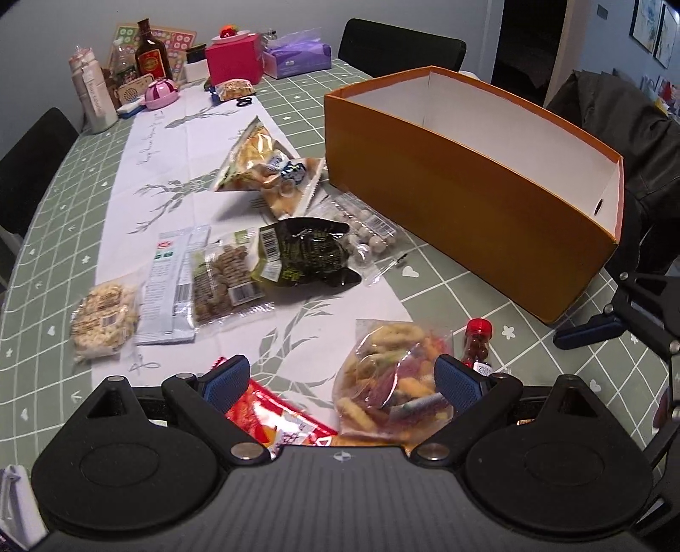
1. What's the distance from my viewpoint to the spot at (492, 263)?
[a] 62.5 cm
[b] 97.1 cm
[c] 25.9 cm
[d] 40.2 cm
c
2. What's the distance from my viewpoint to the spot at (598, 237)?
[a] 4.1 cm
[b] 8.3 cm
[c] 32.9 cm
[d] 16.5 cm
d
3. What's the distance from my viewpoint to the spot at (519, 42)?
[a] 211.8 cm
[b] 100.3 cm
a
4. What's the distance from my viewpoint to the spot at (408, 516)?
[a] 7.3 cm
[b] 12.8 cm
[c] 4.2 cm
c
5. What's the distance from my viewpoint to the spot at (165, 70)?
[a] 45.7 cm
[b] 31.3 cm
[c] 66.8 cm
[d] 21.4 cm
c
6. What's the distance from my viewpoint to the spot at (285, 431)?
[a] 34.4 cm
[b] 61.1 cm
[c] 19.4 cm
c
